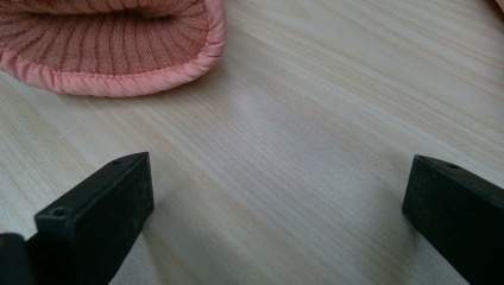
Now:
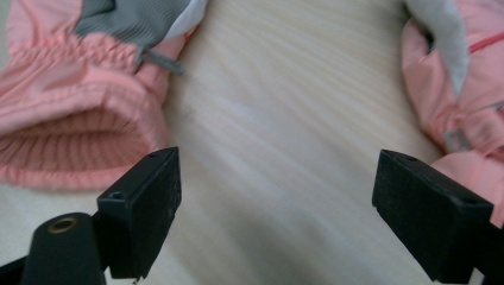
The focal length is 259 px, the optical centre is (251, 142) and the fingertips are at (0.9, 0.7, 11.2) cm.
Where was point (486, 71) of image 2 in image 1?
out of view
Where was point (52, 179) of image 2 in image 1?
[91, 84]
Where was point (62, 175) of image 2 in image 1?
[102, 79]
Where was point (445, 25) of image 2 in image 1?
out of view
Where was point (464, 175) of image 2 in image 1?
out of view
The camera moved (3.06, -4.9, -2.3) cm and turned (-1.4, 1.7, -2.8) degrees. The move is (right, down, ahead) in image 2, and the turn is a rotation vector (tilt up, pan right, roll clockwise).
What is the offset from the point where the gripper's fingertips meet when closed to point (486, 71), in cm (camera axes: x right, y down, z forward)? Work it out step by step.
Match in image 1: out of view, so can't triangulate
Depth by eye ~ 13.1 cm
Right of the camera = (x - centre x) * depth / focal length = (486 - 251) * 13.1 / 259 = 11.9 cm
Down from the camera = (y - centre y) * depth / focal length = (71 - 142) * 13.1 / 259 = -3.6 cm
From the fingertips = (right, down, depth) - fingertips = (11.9, -3.6, 13.1) - (0.9, 0.7, 11.2) = (11.0, -4.3, 1.9) cm
Between the fingers? no
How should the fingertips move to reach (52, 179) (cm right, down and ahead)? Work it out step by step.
Match in image 1: (91, 84)
Lens distortion: small
Without the rotation = (91, 84) rotated by (1.4, -1.7, 2.8) degrees = (82, 68)
Parallax in y = 68 - 179 = -111 px
Pixels from centre = 68 - 142 = -74 px
Depth = (focal length * move down - pixels from centre * move ahead) / parallax = (259 * (-4.9) - (-74) * (-2.3)) / (-111) = (-1269.1 - 170.2) / (-111) = -1439.3 / (-111) = 13.0 cm
Right of the camera = (x - centre x) * depth / focal length = (52 - 251) * 13.0 / 259 = -10.0 cm
Down from the camera = (y - centre y) * depth / focal length = (179 - 142) * 13.0 / 259 = 1.9 cm
From the fingertips = (right, down, depth) - fingertips = (-10.0, 1.9, 13.0) - (0.9, 0.7, 11.2) = (-10.9, 1.2, 1.8) cm
Between the fingers? no
